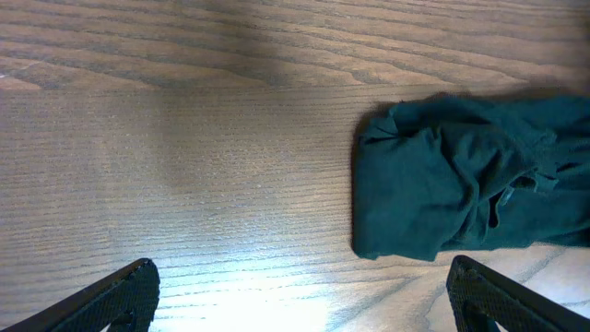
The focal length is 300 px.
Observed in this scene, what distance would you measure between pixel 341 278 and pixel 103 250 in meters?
0.186

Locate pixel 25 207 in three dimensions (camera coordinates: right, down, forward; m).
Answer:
(-0.187, 0.028, 0.203)

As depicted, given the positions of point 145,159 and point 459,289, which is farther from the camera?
point 145,159

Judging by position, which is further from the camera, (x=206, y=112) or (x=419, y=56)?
(x=419, y=56)

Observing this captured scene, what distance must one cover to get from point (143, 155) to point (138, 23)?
10.2 centimetres

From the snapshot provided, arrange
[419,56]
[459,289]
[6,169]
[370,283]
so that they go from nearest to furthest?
[459,289], [6,169], [370,283], [419,56]

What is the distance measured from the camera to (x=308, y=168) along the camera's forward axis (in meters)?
0.256

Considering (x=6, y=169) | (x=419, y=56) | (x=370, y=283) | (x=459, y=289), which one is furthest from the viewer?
(x=419, y=56)

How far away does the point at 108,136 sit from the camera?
21.9cm

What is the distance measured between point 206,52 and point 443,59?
0.229 m

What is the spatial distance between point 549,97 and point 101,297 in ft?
1.418

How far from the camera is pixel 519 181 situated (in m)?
0.296

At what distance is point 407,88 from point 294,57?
0.371ft

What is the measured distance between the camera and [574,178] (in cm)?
32.3

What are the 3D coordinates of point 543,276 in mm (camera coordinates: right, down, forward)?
(260, 116, 313)

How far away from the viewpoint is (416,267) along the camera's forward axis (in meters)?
0.276

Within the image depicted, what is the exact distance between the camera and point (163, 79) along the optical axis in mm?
231

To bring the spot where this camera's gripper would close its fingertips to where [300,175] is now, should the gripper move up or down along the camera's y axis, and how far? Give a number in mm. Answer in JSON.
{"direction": "up", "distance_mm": 26}

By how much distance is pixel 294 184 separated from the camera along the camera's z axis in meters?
0.252

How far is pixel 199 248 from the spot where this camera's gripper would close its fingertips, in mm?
156

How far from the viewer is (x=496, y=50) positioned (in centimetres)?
31.7

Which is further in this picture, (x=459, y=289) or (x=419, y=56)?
(x=419, y=56)

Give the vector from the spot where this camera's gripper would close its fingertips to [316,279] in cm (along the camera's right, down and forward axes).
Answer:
(1.7, 6.1, 15.6)

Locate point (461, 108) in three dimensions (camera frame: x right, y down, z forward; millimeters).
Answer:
(158, -56, 287)

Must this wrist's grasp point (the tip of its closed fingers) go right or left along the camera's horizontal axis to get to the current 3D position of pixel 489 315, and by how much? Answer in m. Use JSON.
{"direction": "right", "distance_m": 0.050}

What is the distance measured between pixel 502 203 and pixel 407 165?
0.380 ft

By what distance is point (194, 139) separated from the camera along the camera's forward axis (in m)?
0.234
